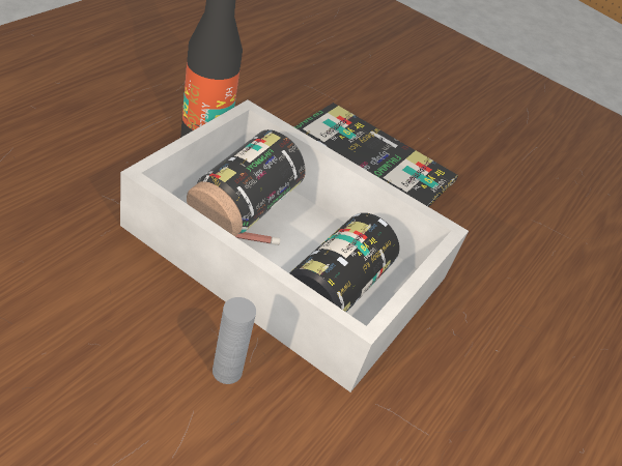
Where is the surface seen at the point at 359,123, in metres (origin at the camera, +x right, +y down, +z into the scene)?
(0.066, -0.150, 0.932)

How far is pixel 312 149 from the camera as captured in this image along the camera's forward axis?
76.4cm

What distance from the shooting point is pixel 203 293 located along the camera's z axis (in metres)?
0.680

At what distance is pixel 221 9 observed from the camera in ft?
2.318

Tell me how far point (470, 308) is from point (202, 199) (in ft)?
1.015

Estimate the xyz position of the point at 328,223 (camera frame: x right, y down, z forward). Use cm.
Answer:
(2.0, -1.1, 78.6)

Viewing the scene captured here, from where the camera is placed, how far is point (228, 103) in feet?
2.563

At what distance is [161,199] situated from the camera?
0.655 metres

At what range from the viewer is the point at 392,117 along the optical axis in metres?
0.977

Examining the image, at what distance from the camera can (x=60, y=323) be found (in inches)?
24.46

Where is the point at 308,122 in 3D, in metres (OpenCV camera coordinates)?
(-0.003, -0.148, 0.910)

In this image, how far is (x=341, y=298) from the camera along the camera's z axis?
0.638 metres

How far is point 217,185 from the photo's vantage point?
682 mm

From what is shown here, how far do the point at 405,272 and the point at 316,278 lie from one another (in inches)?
6.13

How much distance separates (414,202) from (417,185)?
0.443ft
